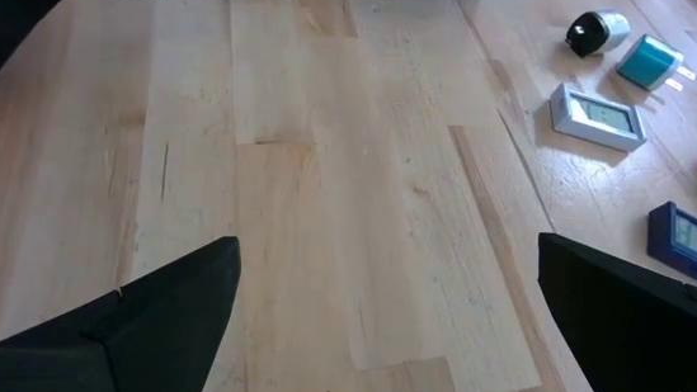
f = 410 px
Input: If I'm looking through this camera, how far away is the spot at pixel [187, 217]?
(A) 20.3 centimetres (B) 32.5 centimetres
Output: (A)
Input: How far is the spot at pixel [174, 160] from where the picture was taken?
(A) 38.9 centimetres (B) 12.1 centimetres (C) 21.7 centimetres
Output: (C)
Input: Depth estimate for the spot at pixel [108, 93], please.
(A) 33.7 centimetres (B) 15.4 centimetres (C) 10.4 centimetres (D) 22.8 centimetres
Output: (D)
Input: Would you say the spot at pixel [254, 103] sits under 13 centimetres away from the camera?
(A) Yes (B) No
Output: (B)
